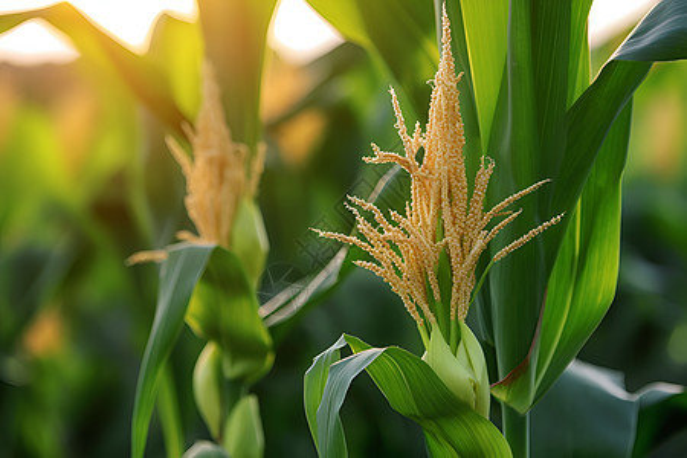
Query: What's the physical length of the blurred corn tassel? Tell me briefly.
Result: Around 0.23 m, longest side.
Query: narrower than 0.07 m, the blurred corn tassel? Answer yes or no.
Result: no
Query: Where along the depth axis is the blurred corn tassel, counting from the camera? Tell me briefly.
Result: Roughly 1.30 m.
